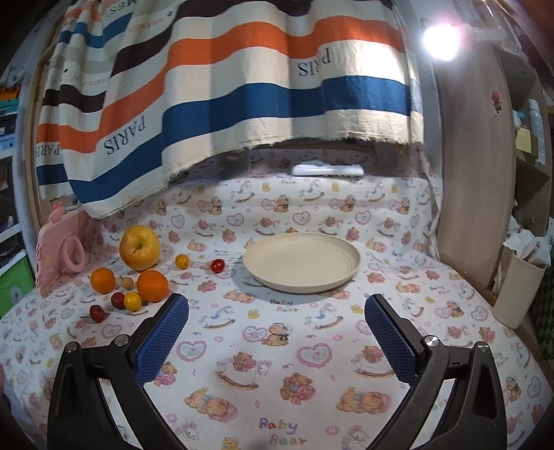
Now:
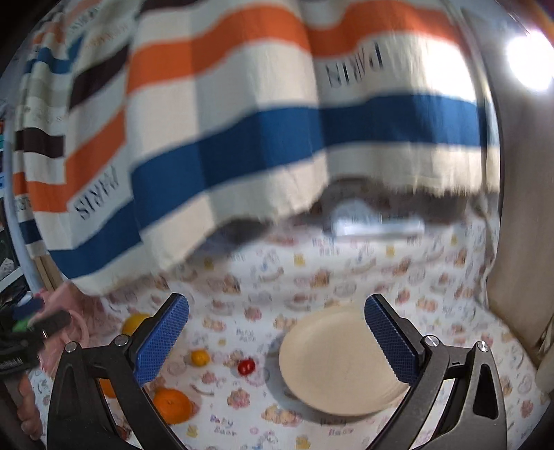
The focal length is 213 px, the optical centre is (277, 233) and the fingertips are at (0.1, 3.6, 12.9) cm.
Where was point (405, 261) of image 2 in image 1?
[349, 199]
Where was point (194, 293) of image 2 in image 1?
[185, 215]
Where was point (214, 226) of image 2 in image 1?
[211, 153]
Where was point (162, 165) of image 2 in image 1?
[185, 110]
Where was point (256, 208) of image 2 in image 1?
[239, 141]
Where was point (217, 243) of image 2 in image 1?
[209, 177]
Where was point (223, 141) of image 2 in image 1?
[224, 101]
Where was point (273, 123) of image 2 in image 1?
[254, 92]
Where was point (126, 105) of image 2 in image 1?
[165, 74]
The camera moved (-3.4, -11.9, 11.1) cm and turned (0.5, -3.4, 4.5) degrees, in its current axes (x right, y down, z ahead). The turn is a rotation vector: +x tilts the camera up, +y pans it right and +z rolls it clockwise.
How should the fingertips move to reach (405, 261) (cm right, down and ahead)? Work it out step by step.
Same point in image 1: (349, 199)
Lens distortion: too large to triangulate
Estimated depth ≈ 27.9 cm
Right of the camera ≈ 19.4 cm
Down from the camera ≈ 4.3 cm
Offset = (right, down, depth) - fingertips = (19.4, 4.3, 27.9) - (0.1, 3.6, 12.9) = (19.3, 0.7, 15.0) cm
Between the fingers? no
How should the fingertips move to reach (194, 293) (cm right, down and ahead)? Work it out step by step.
Same point in image 1: (185, 215)
Lens distortion: too large to triangulate
Estimated depth ≈ 32.2 cm
Right of the camera ≈ -13.7 cm
Down from the camera ≈ 9.9 cm
Offset = (right, down, depth) - fingertips = (-13.7, 9.9, 32.2) - (0.1, 3.6, 12.9) = (-13.8, 6.3, 19.3) cm
Between the fingers? no
